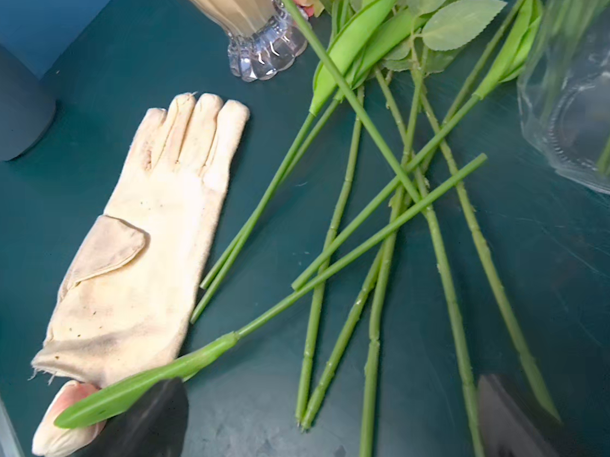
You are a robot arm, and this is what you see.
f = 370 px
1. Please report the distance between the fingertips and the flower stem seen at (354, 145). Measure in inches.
8.1
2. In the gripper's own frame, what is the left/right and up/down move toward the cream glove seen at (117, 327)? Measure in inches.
left: 6.2, then down: 4.7
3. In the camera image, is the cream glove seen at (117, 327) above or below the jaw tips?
above
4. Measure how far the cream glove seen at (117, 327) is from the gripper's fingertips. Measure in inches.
9.7
